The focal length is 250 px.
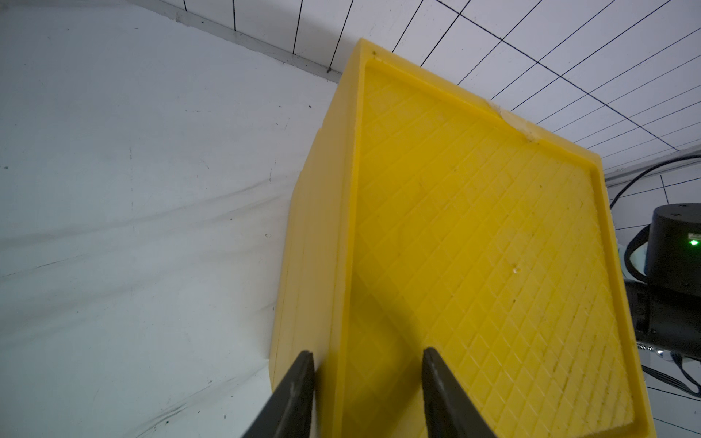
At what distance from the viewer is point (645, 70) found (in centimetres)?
38.3

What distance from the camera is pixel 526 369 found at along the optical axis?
119 millimetres

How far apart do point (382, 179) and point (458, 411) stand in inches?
3.06

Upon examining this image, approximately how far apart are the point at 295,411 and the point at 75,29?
1.329 ft

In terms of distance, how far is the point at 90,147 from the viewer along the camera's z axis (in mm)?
238

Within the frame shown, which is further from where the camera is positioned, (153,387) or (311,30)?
(311,30)

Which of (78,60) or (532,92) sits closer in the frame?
(78,60)

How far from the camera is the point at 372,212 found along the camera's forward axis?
0.101 meters

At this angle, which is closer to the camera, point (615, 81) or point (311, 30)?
point (311, 30)

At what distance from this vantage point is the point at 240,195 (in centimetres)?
28.5

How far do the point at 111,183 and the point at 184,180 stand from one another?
0.059m

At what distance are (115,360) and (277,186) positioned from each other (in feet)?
0.692

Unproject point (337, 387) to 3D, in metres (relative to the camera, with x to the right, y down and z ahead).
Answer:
(-0.008, 0.049, 0.077)

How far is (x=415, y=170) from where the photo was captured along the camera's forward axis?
0.115 m

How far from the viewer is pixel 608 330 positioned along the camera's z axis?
0.154 m

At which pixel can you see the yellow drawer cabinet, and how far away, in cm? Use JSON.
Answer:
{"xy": [473, 247], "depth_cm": 12.1}

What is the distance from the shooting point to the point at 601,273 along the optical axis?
6.46 inches

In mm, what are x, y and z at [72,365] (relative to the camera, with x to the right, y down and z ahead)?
(-242, 113, 205)
